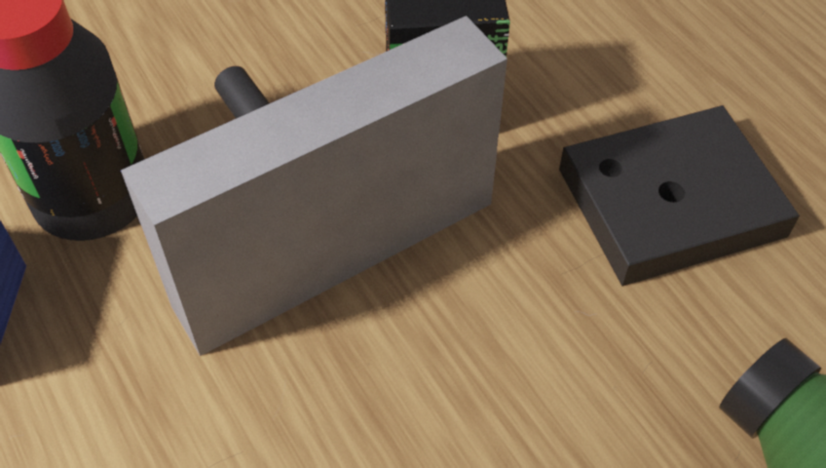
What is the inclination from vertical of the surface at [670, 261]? 0°
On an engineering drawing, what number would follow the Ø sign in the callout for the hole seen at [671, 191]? 1cm
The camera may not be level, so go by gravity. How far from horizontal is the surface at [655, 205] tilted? 0°
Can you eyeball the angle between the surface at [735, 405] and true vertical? 13°
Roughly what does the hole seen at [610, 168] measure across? 1cm
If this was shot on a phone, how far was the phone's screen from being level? 35°
